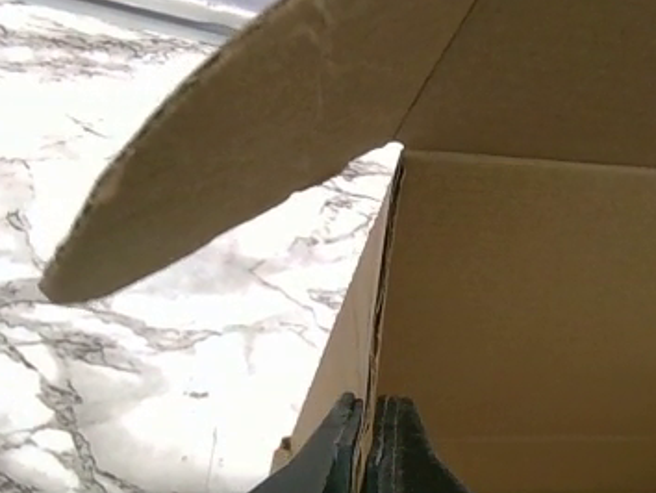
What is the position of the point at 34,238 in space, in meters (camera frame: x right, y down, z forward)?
(-0.143, -0.003, 0.375)

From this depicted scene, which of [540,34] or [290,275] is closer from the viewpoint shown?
[540,34]

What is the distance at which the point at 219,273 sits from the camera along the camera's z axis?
37.8 centimetres

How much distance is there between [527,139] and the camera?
132mm

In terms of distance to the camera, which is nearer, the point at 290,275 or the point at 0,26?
the point at 290,275

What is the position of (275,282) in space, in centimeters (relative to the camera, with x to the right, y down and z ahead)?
(-2.6, 1.9, 38.0)

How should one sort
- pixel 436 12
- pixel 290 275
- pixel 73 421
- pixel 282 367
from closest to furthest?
pixel 436 12 → pixel 73 421 → pixel 282 367 → pixel 290 275

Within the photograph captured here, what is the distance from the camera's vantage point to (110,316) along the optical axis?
356 millimetres

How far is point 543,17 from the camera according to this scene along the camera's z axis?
107mm

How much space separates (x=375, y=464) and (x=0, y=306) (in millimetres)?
294

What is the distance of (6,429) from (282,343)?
0.125 m

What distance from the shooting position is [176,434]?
0.326 m

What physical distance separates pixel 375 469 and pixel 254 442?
0.239 m

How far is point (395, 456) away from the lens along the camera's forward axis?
0.104 meters

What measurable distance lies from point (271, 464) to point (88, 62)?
0.264m

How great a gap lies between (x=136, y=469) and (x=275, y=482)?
240mm

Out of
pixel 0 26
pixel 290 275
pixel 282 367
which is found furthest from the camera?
pixel 0 26

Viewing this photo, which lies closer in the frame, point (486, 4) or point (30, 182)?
point (486, 4)

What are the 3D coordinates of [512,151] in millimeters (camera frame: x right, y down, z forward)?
(34, -18, 135)

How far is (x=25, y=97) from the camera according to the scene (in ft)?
1.401

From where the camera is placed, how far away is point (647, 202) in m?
0.150

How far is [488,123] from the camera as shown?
128 mm

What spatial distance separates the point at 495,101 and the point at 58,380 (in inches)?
10.69
